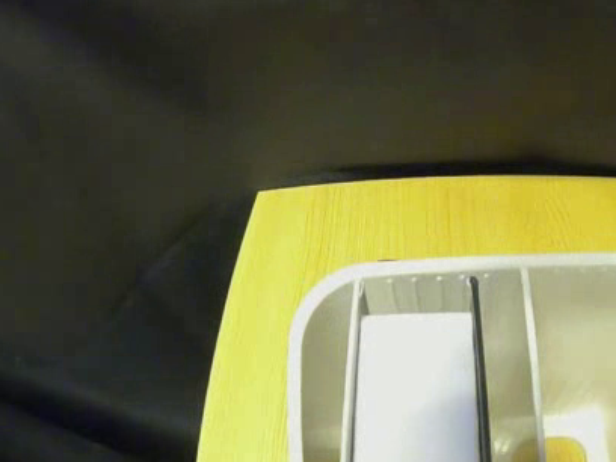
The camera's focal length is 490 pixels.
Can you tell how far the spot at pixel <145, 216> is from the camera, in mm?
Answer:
422 millimeters
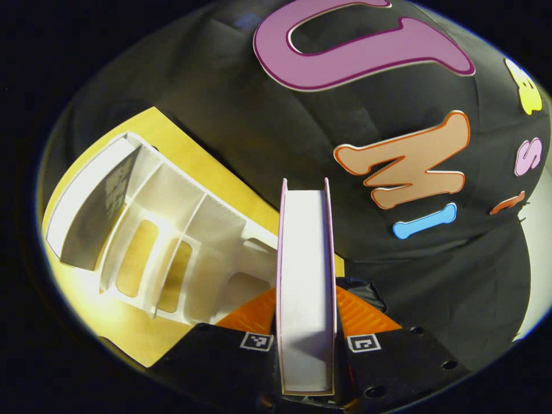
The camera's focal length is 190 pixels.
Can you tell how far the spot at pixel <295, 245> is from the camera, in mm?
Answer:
107 millimeters
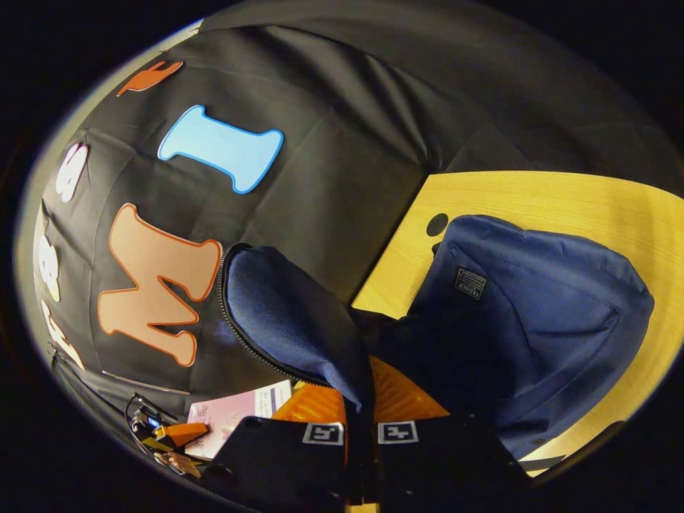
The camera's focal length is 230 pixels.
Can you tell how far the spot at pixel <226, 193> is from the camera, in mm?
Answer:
456 millimeters
